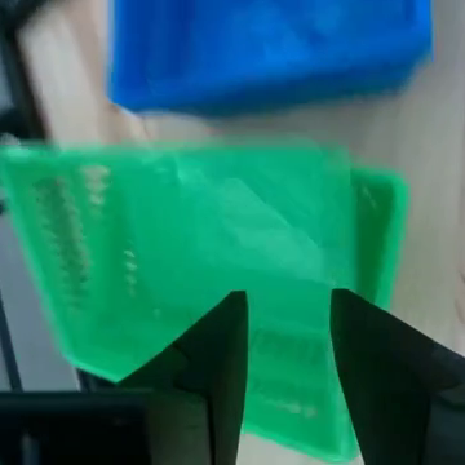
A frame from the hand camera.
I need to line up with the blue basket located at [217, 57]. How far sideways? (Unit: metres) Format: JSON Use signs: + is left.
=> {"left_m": 0.03}
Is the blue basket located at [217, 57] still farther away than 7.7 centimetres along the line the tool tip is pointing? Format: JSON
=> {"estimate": true}
